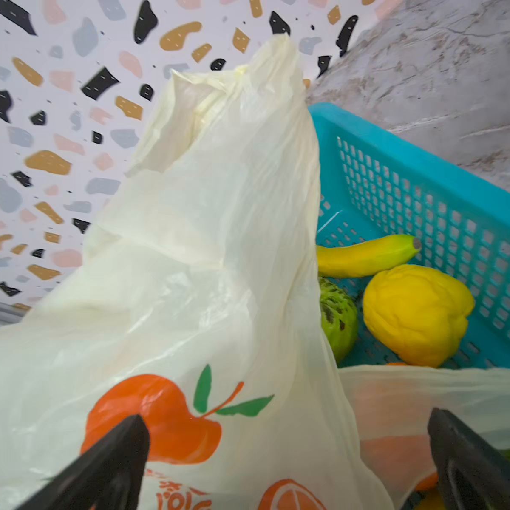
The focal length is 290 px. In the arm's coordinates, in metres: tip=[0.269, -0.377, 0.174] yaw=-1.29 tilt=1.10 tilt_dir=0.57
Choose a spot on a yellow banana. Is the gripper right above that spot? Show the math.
Yellow banana: pixel (369, 257)
Going straight down, the gripper lands at: (392, 448)
Offset right in the picture ≈ 0.015 m, after correcting for the viewing angle (in raw pixels, the point is left of the landing spot)
Offset up in the picture ≈ 0.129 m
Picture right, in the arm's axes = (cos(yaw), sin(yaw)) = (cos(-1.29), sin(-1.29)) = (0.277, -0.961)
Picture up, in the arm's axes = (-sin(yaw), cos(yaw)) = (0.961, 0.277)
Move = offset right * picture right + offset up * picture up = 0.015 * (0.277, -0.961) + 0.129 * (0.961, 0.277) = (0.128, 0.021) m
Goal = tip + move = (0.269, -0.377) + (0.128, 0.021) = (0.397, -0.356) m
Length of the move = sqrt(0.128^2 + 0.021^2) = 0.130 m
Lined up (within 0.02 m)? 0.130 >= 0.02, so no
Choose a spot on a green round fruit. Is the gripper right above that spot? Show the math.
Green round fruit: pixel (341, 324)
Going straight down, the gripper lands at: (392, 448)
Offset right in the picture ≈ -0.010 m
Offset up in the picture ≈ 0.073 m
Picture right, in the arm's axes = (cos(yaw), sin(yaw)) = (cos(-1.29), sin(-1.29)) = (0.277, -0.961)
Picture up, in the arm's axes = (-sin(yaw), cos(yaw)) = (0.961, 0.277)
Move = offset right * picture right + offset up * picture up = -0.010 * (0.277, -0.961) + 0.073 * (0.961, 0.277) = (0.067, 0.030) m
Goal = tip + move = (0.269, -0.377) + (0.067, 0.030) = (0.336, -0.347) m
Length of the move = sqrt(0.067^2 + 0.030^2) = 0.073 m
Lined up (within 0.02 m)? 0.073 >= 0.02, so no
